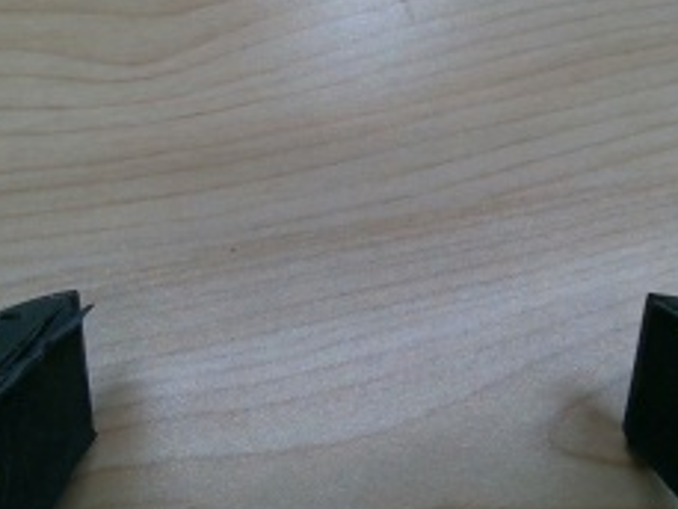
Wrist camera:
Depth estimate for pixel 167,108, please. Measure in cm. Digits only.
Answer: 13.1
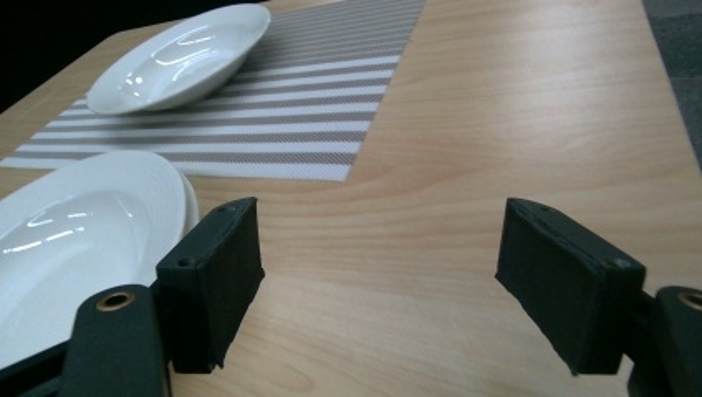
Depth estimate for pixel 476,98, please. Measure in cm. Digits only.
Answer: 24.6
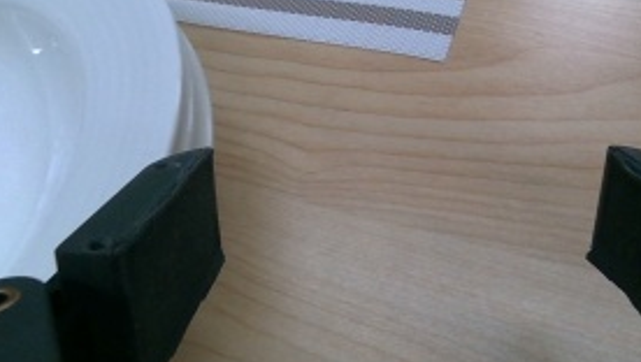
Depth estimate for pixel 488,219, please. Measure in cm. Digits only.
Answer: 14.6
